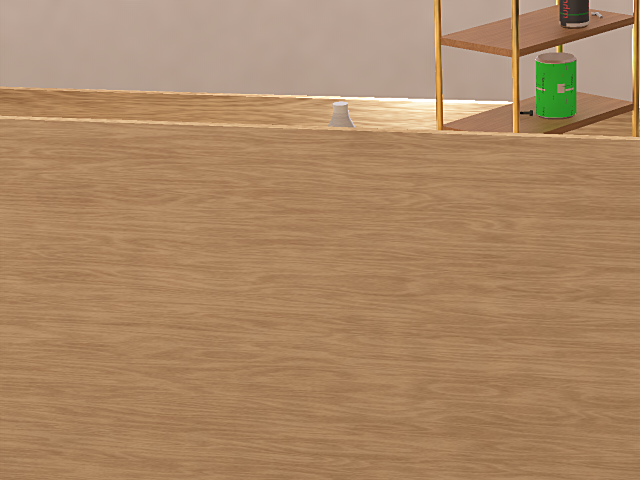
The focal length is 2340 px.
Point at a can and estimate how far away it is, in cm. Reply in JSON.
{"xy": [556, 86], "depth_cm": 422.9}
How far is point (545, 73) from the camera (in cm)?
422.9
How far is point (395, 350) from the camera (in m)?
4.011
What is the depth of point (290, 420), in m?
4.102
